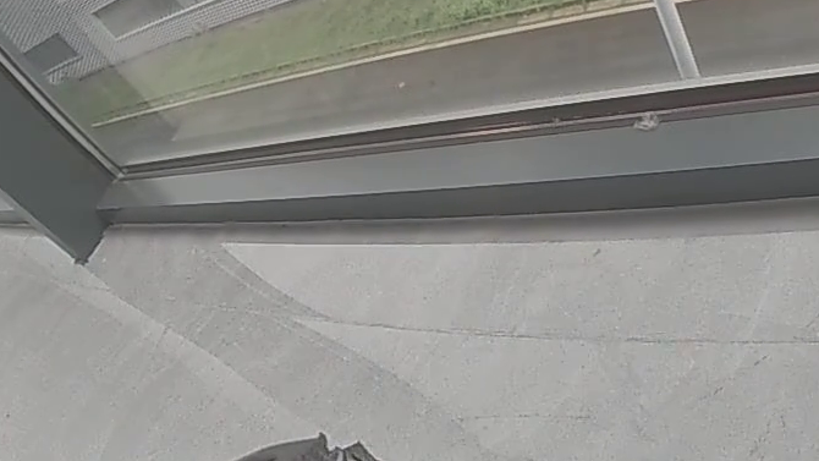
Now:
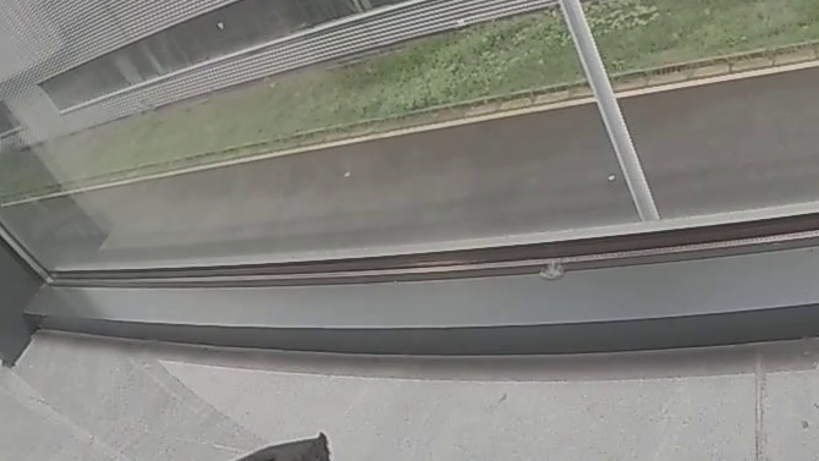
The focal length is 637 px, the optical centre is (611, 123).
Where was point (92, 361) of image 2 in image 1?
[166, 249]
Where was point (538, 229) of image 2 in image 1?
[630, 81]
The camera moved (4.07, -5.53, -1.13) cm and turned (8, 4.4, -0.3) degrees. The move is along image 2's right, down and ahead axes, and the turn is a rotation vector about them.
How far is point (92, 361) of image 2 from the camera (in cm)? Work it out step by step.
Match in image 1: (166, 249)
Lens distortion: too large to triangulate
Depth ≈ 72.2 cm
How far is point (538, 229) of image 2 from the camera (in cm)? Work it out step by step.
Match in image 1: (630, 81)
Lens distortion: small
With the camera's turn undone = (630, 81) rotated by (-8, -4.4, 0.3) degrees = (581, 170)
Shift in y = 170 - 229 = -59 px
Pixels from centre = 170 - 123 = 47 px
Depth = (focal length · move down - pixels from centre · move ahead) / shift = (637 · (-5.53) - 47 · (-1.13)) / (-59) = (-3522.61 - (-53.11)) / (-59) = -3469.5 / (-59) = 58.8 cm
